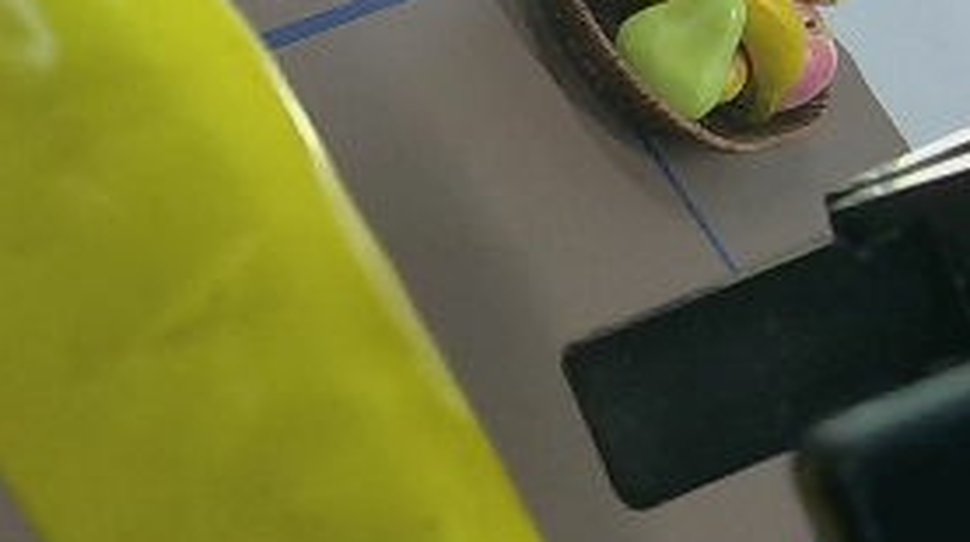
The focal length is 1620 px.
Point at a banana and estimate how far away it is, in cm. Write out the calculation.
Location: (166, 323)
Edge pixels: (49, 541), (435, 351)
Span in the image = sqrt((435 - 49)**2 + (541 - 351)**2) = 430 px
True span ~ 3.8 cm
Distance from the camera = focal length * true span / span in the image = 1620 * 3.8 / 430 = 14.3 cm
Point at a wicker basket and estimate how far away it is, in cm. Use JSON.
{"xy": [586, 15], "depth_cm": 98.4}
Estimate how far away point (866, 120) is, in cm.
132.8
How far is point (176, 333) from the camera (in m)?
0.14
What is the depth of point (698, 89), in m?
1.01
